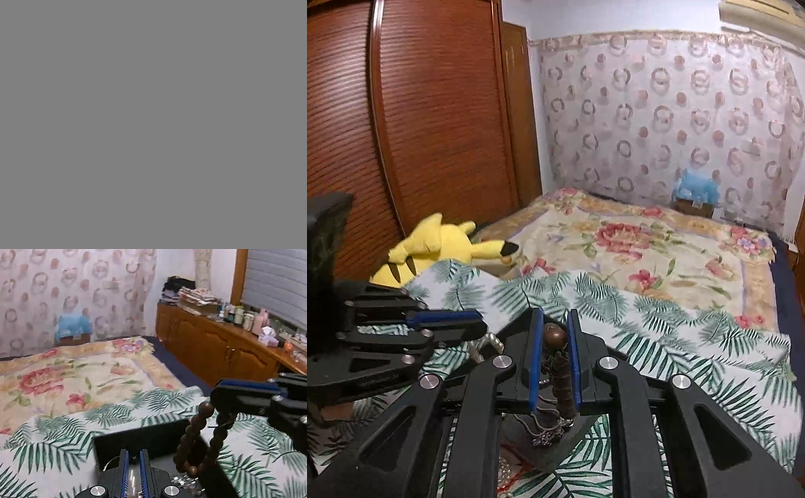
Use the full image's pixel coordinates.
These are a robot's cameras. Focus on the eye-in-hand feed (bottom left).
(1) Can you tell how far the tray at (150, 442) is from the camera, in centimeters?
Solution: roughly 22.4cm
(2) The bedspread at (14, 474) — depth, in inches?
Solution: roughly 6.6in
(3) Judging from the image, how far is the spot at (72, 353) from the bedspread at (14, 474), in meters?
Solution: roughly 1.084m
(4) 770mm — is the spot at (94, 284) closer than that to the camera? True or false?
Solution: false
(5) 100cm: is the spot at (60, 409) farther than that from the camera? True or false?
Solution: false
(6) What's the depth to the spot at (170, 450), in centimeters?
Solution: roughly 24.4cm
